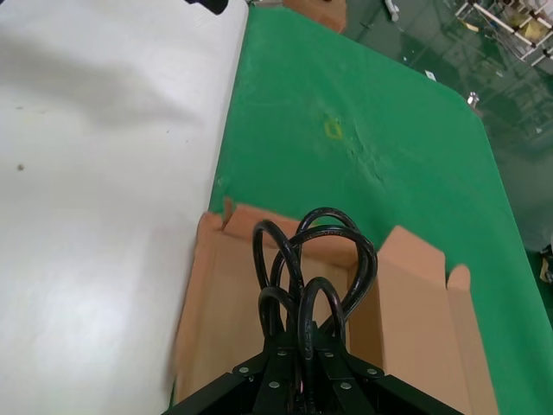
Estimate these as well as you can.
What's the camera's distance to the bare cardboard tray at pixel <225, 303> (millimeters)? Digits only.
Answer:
354
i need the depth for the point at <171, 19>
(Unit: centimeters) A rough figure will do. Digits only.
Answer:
54
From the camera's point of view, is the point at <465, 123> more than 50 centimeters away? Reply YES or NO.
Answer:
YES
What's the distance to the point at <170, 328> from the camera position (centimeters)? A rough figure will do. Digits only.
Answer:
33
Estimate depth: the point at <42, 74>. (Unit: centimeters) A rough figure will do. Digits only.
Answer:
40
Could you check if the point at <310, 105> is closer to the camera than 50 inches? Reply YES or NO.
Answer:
YES
